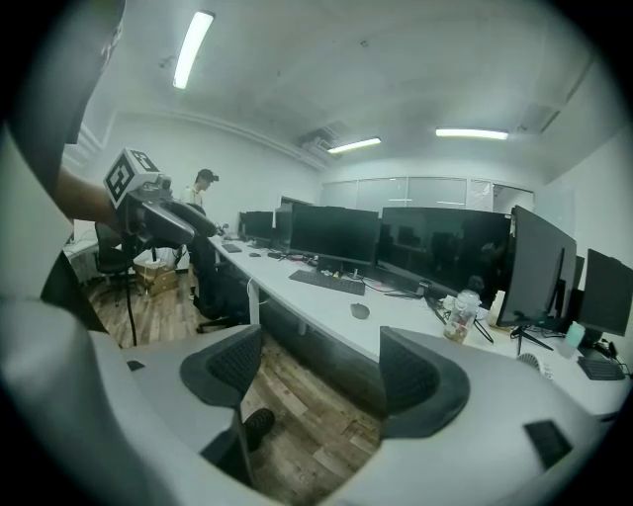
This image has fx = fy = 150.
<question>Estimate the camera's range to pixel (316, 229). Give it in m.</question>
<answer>0.95 m.</answer>
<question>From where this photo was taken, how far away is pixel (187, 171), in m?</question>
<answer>2.04 m.</answer>
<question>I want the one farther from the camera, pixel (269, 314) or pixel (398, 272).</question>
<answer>Pixel (269, 314).</answer>
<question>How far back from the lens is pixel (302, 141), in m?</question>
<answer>3.49 m.</answer>
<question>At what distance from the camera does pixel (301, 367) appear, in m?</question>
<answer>1.01 m.</answer>
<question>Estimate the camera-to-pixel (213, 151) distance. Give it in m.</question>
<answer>2.28 m.</answer>
